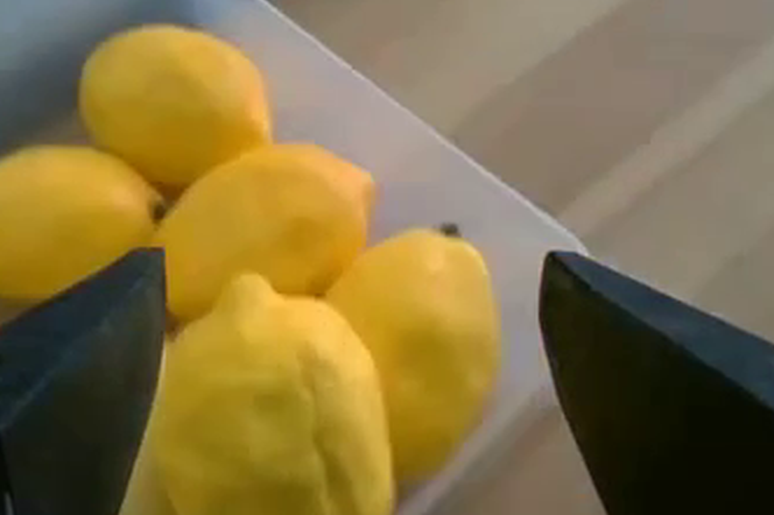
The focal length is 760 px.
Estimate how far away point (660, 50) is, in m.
0.28
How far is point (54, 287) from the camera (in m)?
0.21
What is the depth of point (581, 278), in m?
0.10
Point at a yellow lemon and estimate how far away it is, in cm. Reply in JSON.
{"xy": [176, 117], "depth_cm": 22.4}
